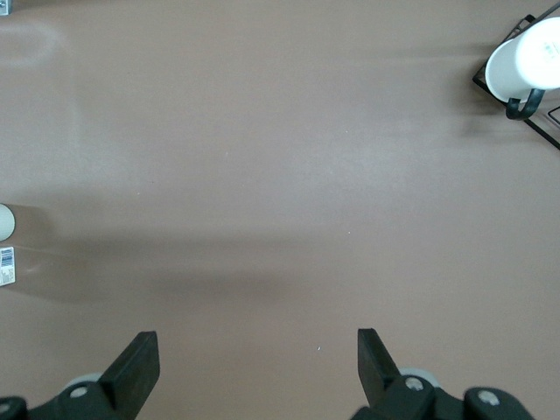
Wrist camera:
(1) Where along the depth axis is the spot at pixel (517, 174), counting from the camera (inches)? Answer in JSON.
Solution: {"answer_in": 22.8}
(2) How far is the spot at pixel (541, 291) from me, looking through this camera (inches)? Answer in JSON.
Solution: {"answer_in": 23.1}
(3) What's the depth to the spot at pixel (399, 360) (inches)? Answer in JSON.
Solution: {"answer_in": 24.3}
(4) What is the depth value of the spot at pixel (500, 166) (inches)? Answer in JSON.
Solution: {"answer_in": 22.9}
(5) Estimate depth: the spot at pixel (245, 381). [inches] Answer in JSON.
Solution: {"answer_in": 25.4}
